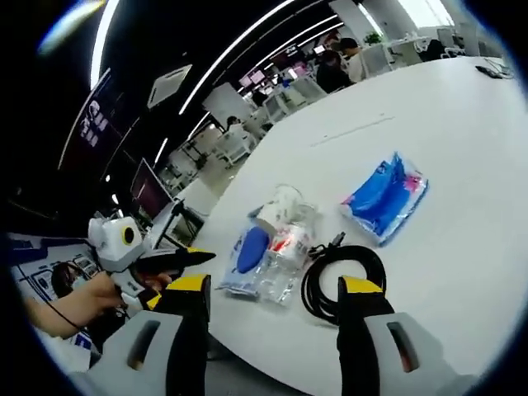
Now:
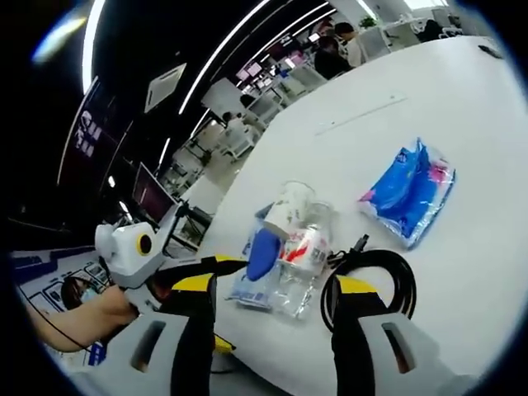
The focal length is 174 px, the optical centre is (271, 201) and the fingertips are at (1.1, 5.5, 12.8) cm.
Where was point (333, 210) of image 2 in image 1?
[317, 211]
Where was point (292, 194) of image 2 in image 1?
[282, 196]
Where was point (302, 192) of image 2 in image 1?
[291, 195]
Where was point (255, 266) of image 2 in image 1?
[245, 259]
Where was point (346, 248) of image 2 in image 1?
[325, 243]
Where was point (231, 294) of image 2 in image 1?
[221, 284]
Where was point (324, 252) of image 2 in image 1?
[307, 245]
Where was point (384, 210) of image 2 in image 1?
[359, 211]
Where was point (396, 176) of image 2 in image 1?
[374, 185]
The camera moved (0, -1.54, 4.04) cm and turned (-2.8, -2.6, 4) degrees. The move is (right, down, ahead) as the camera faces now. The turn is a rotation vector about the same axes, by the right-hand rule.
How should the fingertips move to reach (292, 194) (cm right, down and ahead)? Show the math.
Same point in image 1: (282, 196)
Lens distortion: small
Corrected for the turn = (282, 196) rotated by (2.8, 2.6, -4) degrees = (289, 186)
Disparity in y = 186 − 194 = -8 px, too small to triangulate
Depth by eye ≈ 27.0 cm
Right of the camera = (x − centre x) × depth ÷ focal length = (292 − 271) × 27.0 ÷ 174 = 3.3 cm
Down from the camera = (y − centre y) × depth ÷ focal length = (194 − 201) × 27.0 ÷ 174 = -1.1 cm
Offset = (right, down, depth) − fingertips = (3.3, -1.1, 27.0) − (1.1, 5.5, 12.8) = (2.2, -6.6, 14.2) cm
Between the fingers? no
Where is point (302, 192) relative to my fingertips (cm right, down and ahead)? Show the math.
Same point in image 1: (291, 195)
Lens distortion: small
Corrected for the turn = (291, 195) rotated by (2.8, 2.6, -4) degrees = (298, 185)
Disparity in y = 185 − 192 = -7 px, too small to triangulate
Depth by eye ≈ 26.9 cm
Right of the camera = (x − centre x) × depth ÷ focal length = (302 − 271) × 26.9 ÷ 174 = 4.8 cm
Down from the camera = (y − centre y) × depth ÷ focal length = (192 − 201) × 26.9 ÷ 174 = -1.4 cm
Offset = (right, down, depth) − fingertips = (4.8, -1.4, 26.9) − (1.1, 5.5, 12.8) = (3.7, -6.9, 14.1) cm
Between the fingers? no
